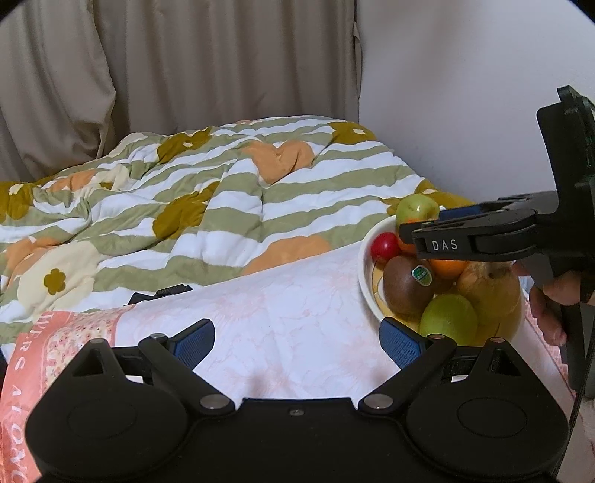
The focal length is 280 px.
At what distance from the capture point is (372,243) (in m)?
0.29

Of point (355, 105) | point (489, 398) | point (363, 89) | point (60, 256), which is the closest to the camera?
point (489, 398)

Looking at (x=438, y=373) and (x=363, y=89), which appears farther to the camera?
(x=363, y=89)

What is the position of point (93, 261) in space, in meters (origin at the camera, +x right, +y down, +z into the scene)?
(-0.496, 0.004, 0.541)

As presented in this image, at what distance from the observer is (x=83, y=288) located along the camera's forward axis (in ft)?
1.65

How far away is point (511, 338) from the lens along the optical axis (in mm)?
203

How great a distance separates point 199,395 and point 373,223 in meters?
0.53

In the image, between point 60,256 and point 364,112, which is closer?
point 60,256

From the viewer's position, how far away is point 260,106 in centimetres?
119.5

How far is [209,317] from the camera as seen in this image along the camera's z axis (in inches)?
10.39

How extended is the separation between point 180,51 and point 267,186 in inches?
31.85

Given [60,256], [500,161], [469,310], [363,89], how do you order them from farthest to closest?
[363,89]
[500,161]
[60,256]
[469,310]

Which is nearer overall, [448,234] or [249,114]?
[448,234]

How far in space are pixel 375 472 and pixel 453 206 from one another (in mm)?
601

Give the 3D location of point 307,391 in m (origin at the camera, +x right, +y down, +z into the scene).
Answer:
(0.007, 0.111, 0.216)

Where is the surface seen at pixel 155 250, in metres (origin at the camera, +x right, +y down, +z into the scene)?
(-0.334, -0.021, 0.590)

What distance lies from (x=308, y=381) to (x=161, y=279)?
1.261 ft

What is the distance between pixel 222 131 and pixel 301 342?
0.97m

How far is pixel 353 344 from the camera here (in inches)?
9.66

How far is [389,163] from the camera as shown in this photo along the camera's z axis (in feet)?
2.63

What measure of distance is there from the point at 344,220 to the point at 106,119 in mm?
1035

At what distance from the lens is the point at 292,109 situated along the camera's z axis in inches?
50.02

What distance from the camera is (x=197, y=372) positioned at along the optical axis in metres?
0.22
